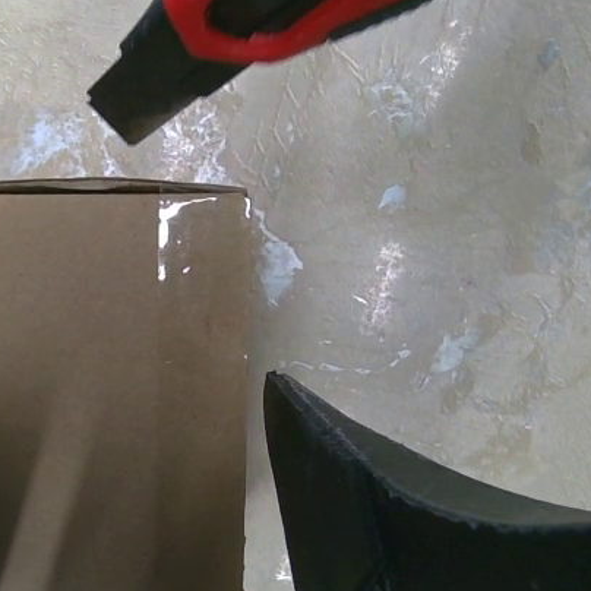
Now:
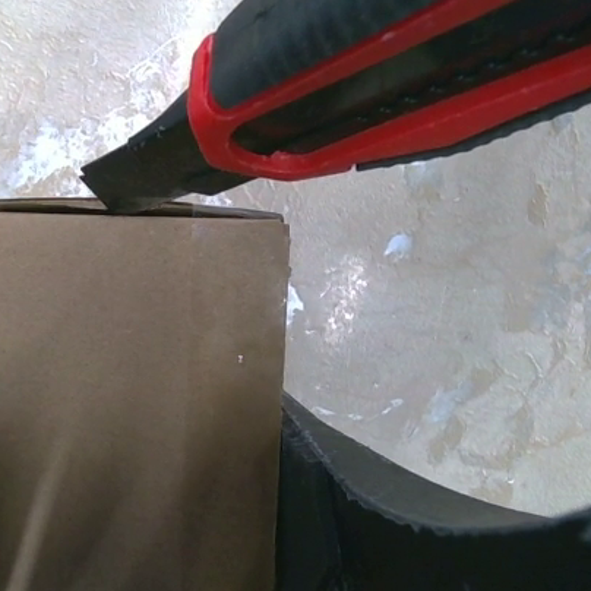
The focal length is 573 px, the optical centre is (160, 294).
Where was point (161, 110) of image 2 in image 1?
hidden
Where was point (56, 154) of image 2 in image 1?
[53, 138]
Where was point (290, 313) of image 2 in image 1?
[290, 273]
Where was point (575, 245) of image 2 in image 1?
[574, 180]
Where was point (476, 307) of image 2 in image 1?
[477, 252]
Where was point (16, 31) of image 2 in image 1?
[8, 26]
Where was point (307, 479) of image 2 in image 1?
on the gripper
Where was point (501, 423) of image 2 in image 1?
[513, 367]
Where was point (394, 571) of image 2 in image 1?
on the gripper
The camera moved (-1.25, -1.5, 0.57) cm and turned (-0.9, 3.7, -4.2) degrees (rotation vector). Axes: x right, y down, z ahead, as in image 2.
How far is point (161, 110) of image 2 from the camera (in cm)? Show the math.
In image 1: hidden, so can't triangulate
Depth ≈ 20.7 cm
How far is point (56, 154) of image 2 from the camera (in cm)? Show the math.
In image 1: (53, 138)
Lens distortion: small
With the camera's turn undone = (53, 138) rotated by (0.9, -3.7, 4.2) degrees = (26, 117)
Shift in y = 117 - 154 = -37 px
Pixels from centre = 117 - 294 = -177 px
Depth = (focal length · move down - pixels from centre · move ahead) / shift = (573 · (-1.5) - (-177) · 0.57) / (-37) = (-859.5 - (-100.89)) / (-37) = -758.61 / (-37) = 20.5 cm
